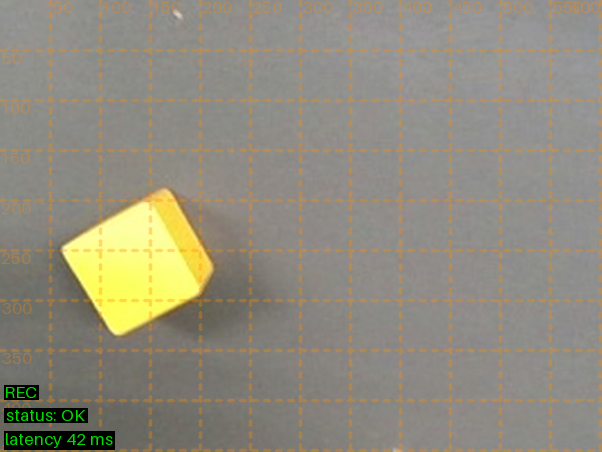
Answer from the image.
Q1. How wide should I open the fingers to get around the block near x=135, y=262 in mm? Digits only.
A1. 64

